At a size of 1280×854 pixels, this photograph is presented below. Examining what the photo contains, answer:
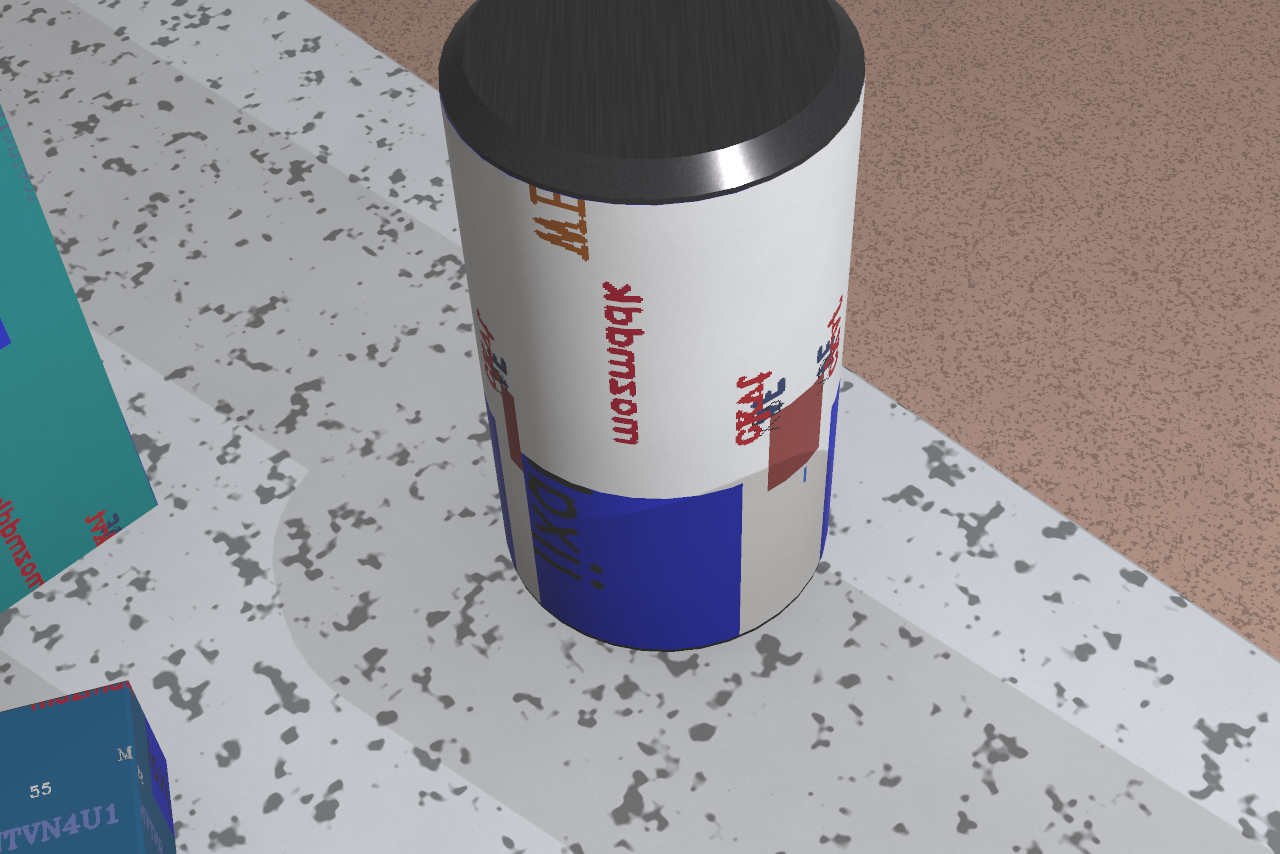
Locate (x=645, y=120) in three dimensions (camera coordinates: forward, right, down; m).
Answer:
(0.243, 0.001, -0.044)

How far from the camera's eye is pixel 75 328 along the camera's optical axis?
314 mm

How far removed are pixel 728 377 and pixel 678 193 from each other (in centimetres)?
4.0

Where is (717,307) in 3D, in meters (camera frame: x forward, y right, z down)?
(0.256, 0.012, -0.018)

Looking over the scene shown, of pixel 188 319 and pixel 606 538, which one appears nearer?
pixel 606 538

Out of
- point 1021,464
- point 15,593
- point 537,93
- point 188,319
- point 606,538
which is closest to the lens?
point 537,93

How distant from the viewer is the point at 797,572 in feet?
1.061

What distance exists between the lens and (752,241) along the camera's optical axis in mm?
248

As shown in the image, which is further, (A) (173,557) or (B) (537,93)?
(A) (173,557)

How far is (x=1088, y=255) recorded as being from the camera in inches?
50.19

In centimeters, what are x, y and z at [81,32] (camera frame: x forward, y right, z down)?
(47.2, -15.7, -11.1)

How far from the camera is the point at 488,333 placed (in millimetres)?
281

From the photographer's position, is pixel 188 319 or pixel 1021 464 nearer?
pixel 188 319

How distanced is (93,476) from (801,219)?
16.4 centimetres

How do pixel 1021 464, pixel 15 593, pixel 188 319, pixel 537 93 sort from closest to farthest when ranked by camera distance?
pixel 537 93, pixel 15 593, pixel 188 319, pixel 1021 464

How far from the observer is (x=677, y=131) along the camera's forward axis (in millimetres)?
241

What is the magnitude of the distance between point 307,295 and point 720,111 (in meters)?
0.179

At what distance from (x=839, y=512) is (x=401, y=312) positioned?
116 millimetres

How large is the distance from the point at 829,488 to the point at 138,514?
145mm

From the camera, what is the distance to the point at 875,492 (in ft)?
1.157

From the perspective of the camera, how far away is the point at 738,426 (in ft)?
0.912

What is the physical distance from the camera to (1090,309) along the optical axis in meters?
1.237

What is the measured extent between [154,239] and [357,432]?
0.087m
